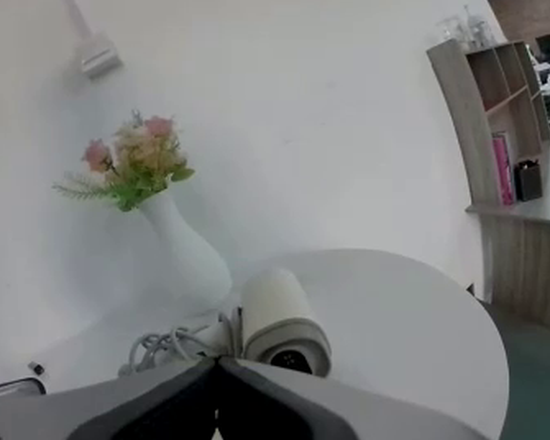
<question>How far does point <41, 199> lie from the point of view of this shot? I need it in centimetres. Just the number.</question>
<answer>41.4</answer>
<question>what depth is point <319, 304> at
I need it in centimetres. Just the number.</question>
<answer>29.4</answer>
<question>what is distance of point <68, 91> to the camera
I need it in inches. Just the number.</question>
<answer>16.3</answer>
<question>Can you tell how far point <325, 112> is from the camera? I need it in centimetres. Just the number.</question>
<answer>64.5</answer>
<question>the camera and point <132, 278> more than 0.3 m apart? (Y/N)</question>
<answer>Y</answer>
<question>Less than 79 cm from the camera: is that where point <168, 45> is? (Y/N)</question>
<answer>Y</answer>
